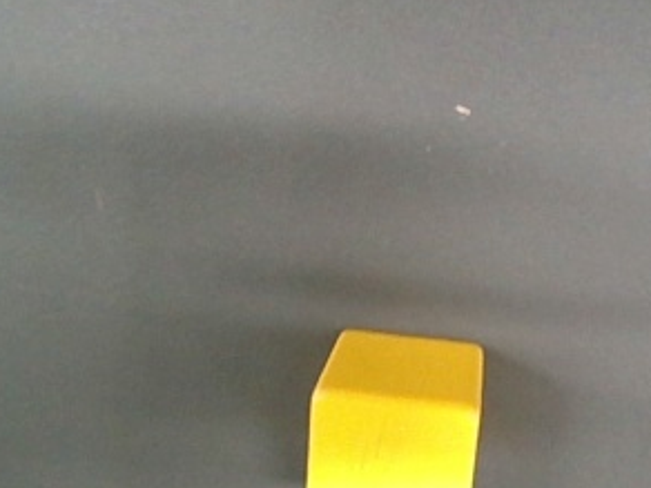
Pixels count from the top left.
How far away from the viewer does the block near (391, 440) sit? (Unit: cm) 25.2
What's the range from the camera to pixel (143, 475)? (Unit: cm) 33.0
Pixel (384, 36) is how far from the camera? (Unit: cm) 27.3
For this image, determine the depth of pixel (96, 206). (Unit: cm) 30.6
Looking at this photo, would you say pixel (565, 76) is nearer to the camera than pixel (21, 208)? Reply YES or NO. YES.
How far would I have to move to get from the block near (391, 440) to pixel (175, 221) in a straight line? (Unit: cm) 10.7
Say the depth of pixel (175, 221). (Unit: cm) 30.2
